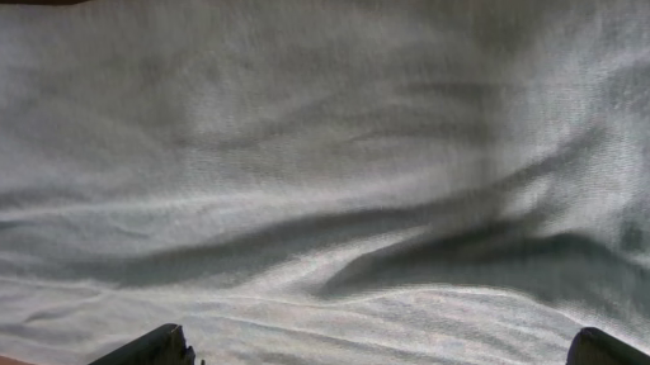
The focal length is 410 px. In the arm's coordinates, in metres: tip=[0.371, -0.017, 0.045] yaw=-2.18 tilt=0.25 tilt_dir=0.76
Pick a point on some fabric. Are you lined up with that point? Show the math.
Fabric: at (391, 176)
Going straight down, the gripper lands at: (417, 240)
Error right in the picture ≈ -0.010 m
Error up in the picture ≈ 0.023 m
Picture right, in the arm's axes = (cos(yaw), sin(yaw)) = (cos(-2.18), sin(-2.18)) = (-0.572, -0.820)
Picture up, in the arm's axes = (-sin(yaw), cos(yaw)) = (0.820, -0.572)
Move = error right · picture right + error up · picture up = -0.010 · (-0.572, -0.820) + 0.023 · (0.820, -0.572) = (0.025, -0.005) m
Goal = tip + move = (0.371, -0.017) + (0.025, -0.005) = (0.396, -0.022) m
Distance to move = √(0.025² + (-0.005)²) = 0.025 m
Lined up (within 0.02 m)? 0.025 ≥ 0.02, so no
